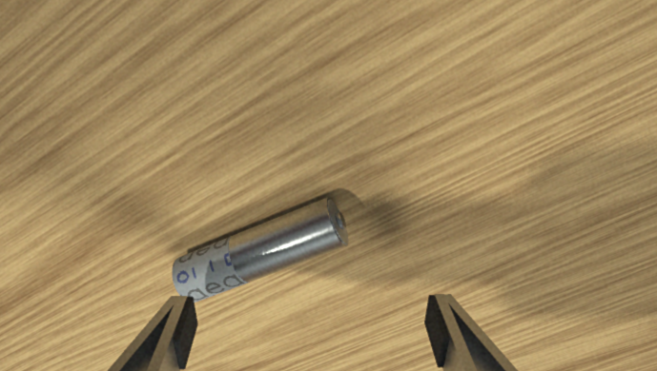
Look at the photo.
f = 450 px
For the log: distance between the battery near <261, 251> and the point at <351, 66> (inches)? About 2.1 in.
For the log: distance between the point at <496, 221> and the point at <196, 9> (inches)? About 3.9 in.
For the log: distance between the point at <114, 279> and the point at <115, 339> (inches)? About 1.2 in.
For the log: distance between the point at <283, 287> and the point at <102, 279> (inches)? About 2.3 in.
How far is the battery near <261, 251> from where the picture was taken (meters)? 0.119 m.
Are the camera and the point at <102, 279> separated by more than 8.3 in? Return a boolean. false
